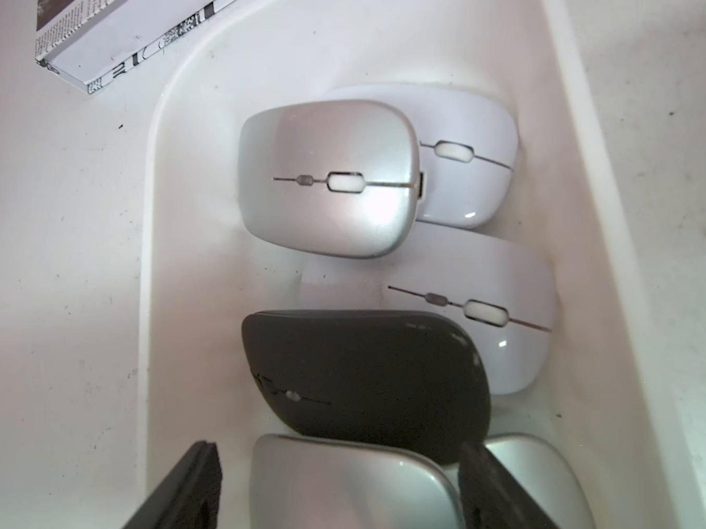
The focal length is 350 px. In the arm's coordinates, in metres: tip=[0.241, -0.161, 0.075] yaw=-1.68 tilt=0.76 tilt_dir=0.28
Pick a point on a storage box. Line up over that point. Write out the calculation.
Storage box: pixel (152, 285)
Spot straight below the gripper: (374, 446)
Gap right in the image ≈ -0.085 m
Gap up in the image ≈ 0.053 m
Image right, in the arm's axes = (cos(yaw), sin(yaw)) = (cos(-1.68), sin(-1.68)) = (-0.109, -0.994)
Image up, in the arm's axes = (-sin(yaw), cos(yaw)) = (0.994, -0.109)
Move = gap right × image right + gap up × image up = -0.085 × (-0.109, -0.994) + 0.053 × (0.994, -0.109) = (0.062, 0.079) m
New position = tip + move = (0.241, -0.161) + (0.062, 0.079) = (0.303, -0.082) m
Distance to move = √(0.062² + 0.079²) = 0.100 m
Lined up before the move (within 0.02 m)? 0.100 ≥ 0.02, so no
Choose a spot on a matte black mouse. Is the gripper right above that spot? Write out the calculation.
Matte black mouse: pixel (363, 377)
Spot straight below the gripper: (374, 446)
Gap right in the image ≈ -0.004 m
Gap up in the image ≈ 0.020 m
Image right, in the arm's axes = (cos(yaw), sin(yaw)) = (cos(-1.68), sin(-1.68)) = (-0.109, -0.994)
Image up, in the arm's axes = (-sin(yaw), cos(yaw)) = (0.994, -0.109)
Move = gap right × image right + gap up × image up = -0.004 × (-0.109, -0.994) + 0.020 × (0.994, -0.109) = (0.020, 0.002) m
New position = tip + move = (0.241, -0.161) + (0.020, 0.002) = (0.261, -0.159) m
Distance to move = √(0.020² + 0.002²) = 0.02010 m
Lined up (within 0.02 m)? 0.02010 ≥ 0.02, so no
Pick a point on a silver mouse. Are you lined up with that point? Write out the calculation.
Silver mouse: pixel (352, 506)
Spot straight below the gripper: (374, 446)
Gap right in the image ≈ -0.007 m
Gap up in the image ≈ -0.018 m
Image right, in the arm's axes = (cos(yaw), sin(yaw)) = (cos(-1.68), sin(-1.68)) = (-0.109, -0.994)
Image up, in the arm's axes = (-sin(yaw), cos(yaw)) = (0.994, -0.109)
Move = gap right × image right + gap up × image up = -0.007 × (-0.109, -0.994) + (-0.018) × (0.994, -0.109) = (-0.017, 0.009) m
New position = tip + move = (0.241, -0.161) + (-0.017, 0.009) = (0.224, -0.152) m
Distance to move = √((-0.017)² + 0.009²) = 0.019 m
Lined up (within 0.02 m)? 0.019 < 0.02, so yes
